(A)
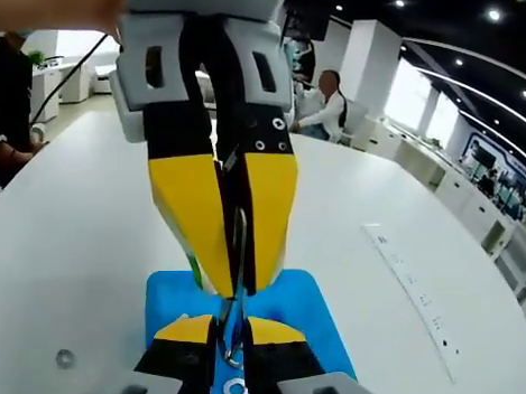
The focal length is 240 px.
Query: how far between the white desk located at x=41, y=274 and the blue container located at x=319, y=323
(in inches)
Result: 9.6
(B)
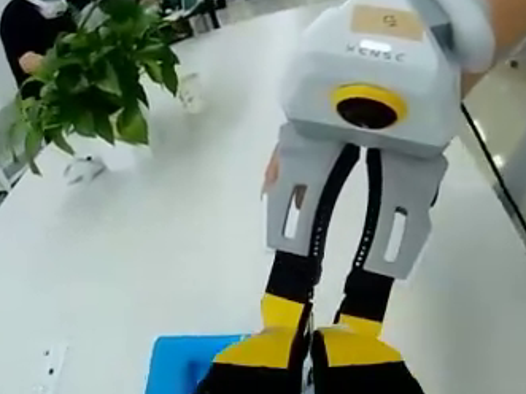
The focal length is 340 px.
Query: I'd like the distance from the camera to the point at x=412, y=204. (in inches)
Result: 5.8
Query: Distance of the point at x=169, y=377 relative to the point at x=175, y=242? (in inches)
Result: 8.4
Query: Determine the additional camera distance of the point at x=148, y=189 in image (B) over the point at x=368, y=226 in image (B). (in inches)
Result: 16.9
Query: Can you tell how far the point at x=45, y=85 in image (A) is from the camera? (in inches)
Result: 70.6
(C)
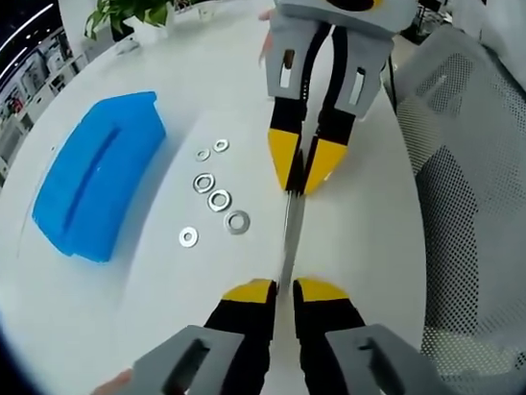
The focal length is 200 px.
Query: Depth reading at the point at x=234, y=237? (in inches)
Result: 5.7
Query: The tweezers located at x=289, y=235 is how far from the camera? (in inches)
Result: 5.6
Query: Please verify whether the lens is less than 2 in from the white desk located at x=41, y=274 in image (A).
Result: Nope.
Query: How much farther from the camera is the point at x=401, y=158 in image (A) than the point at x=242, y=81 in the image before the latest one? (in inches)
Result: 71.6
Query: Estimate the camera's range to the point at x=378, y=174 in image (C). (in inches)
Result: 6.4
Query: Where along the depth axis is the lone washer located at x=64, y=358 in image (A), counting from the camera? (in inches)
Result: 3.7
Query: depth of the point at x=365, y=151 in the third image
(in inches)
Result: 6.9
